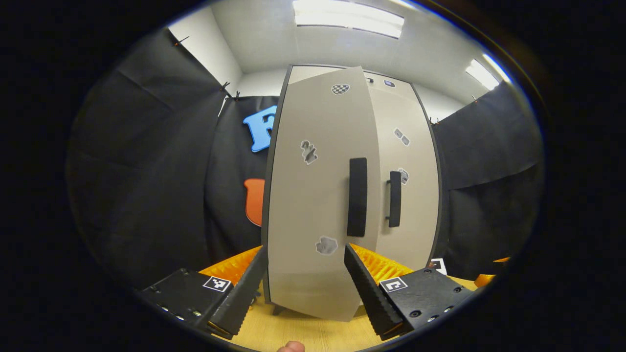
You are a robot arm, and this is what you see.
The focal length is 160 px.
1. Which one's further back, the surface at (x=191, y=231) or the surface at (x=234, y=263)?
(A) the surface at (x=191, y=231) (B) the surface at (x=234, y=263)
(A) the surface at (x=191, y=231)
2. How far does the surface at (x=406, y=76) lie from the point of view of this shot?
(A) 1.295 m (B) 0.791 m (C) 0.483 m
(A) 1.295 m
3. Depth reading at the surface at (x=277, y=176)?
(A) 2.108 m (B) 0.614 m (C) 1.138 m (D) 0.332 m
(D) 0.332 m
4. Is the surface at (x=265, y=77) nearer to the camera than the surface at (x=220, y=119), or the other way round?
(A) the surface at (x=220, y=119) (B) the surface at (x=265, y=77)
(A) the surface at (x=220, y=119)
